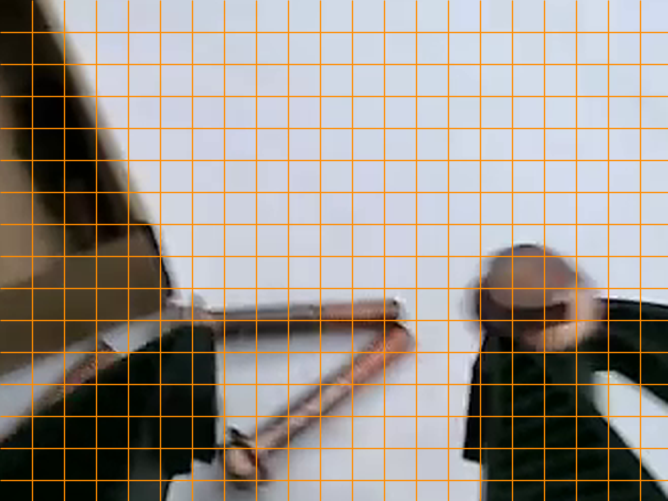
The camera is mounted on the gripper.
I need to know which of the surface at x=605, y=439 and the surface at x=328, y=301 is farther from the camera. The surface at x=328, y=301 lies farther out.
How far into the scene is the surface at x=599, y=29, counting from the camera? 0.388 meters or so.
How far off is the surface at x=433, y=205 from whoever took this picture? About 0.346 meters from the camera.
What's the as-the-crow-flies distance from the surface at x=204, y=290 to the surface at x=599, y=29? Roughly 0.198 meters in a straight line.
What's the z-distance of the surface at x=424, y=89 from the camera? About 0.375 meters from the camera.
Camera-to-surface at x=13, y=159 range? The depth is 0.370 meters.
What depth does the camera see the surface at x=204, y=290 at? 0.333 meters from the camera.
